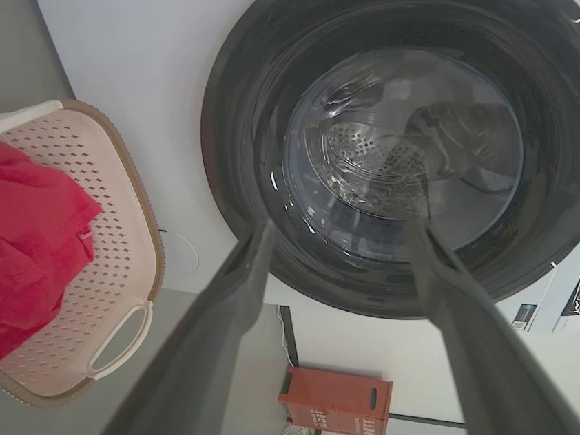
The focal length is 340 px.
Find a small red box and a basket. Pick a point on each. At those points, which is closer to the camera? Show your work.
Small red box: pixel (334, 396), depth ≈ 130.0 cm
Basket: pixel (125, 236), depth ≈ 46.7 cm
Depths: 46.7 < 130.0
Closer: basket
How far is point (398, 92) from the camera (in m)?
0.423
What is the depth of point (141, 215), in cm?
45.5
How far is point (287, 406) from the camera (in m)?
1.331
